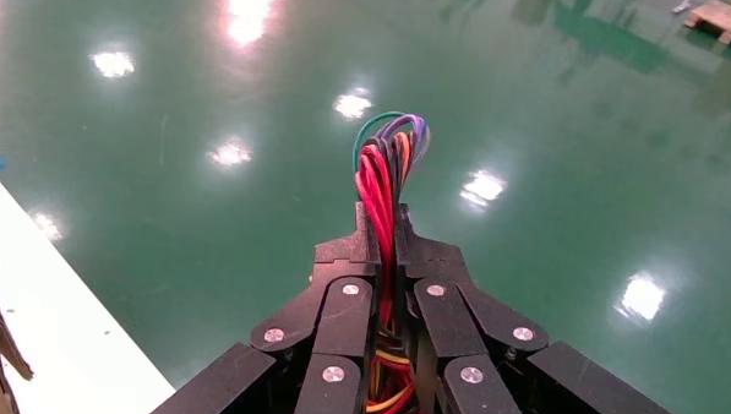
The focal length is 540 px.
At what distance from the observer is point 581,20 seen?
4468 mm

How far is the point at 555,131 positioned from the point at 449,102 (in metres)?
0.615

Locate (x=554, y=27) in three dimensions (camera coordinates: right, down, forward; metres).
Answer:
(1.443, -1.376, 4.165)

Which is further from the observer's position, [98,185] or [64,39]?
[64,39]

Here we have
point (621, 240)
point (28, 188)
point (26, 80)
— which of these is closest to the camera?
point (28, 188)

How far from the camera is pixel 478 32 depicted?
368.0cm

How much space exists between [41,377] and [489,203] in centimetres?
196.0

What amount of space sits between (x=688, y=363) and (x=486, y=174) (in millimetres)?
1074

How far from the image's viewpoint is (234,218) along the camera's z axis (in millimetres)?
1819

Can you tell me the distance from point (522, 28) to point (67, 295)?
12.870ft

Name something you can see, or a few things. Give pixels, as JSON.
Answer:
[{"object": "wires", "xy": [383, 157]}]

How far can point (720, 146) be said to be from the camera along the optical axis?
342.0cm

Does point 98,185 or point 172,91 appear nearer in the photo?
point 98,185

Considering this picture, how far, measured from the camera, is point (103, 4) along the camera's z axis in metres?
2.566

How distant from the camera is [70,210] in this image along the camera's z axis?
164.2 cm

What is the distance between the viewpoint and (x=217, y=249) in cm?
170.3

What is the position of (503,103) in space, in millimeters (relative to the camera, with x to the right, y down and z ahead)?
(771, -578, 3029)

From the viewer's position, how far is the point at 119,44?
2.359 meters
